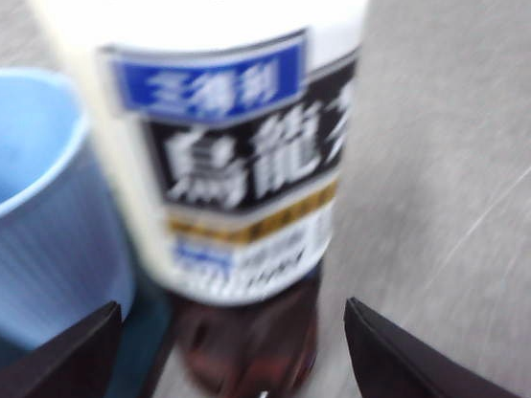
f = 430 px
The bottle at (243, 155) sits 0.063 m from the gripper's fingertips.
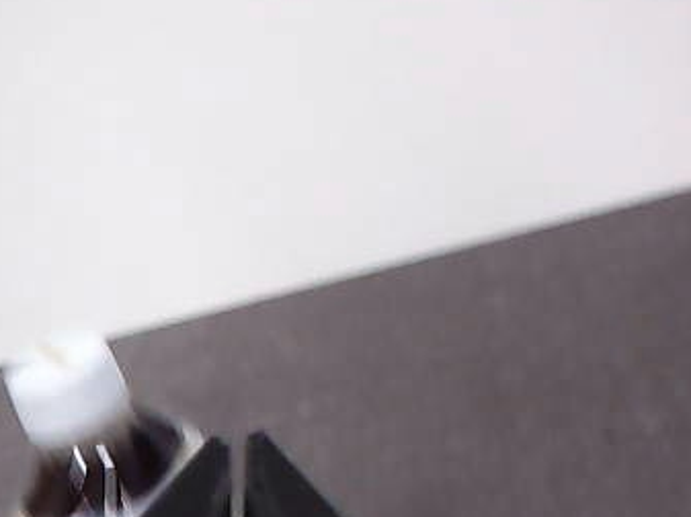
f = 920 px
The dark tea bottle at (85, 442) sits 0.140 m from the gripper's fingertips.
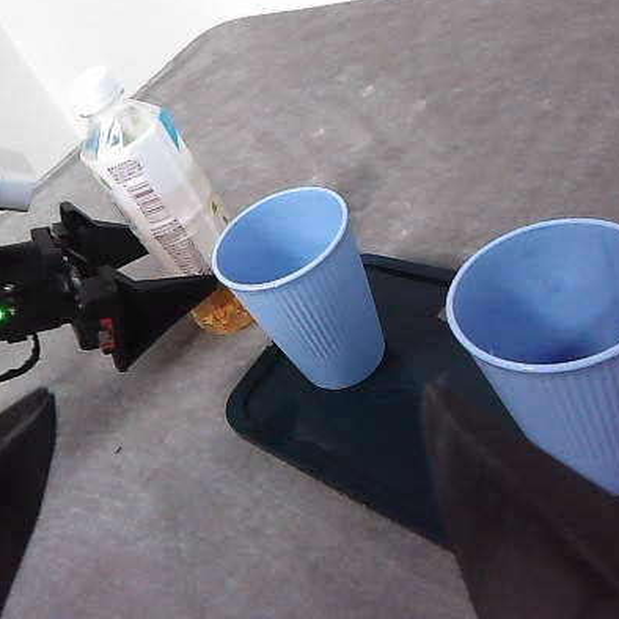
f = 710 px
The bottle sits 0.312 m from the gripper's fingertips.
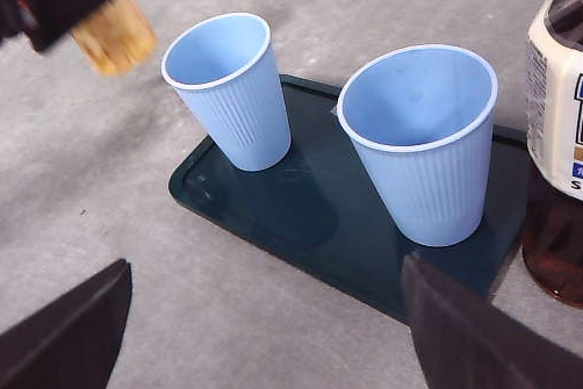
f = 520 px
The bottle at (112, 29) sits 0.328 m from the gripper's fingertips.
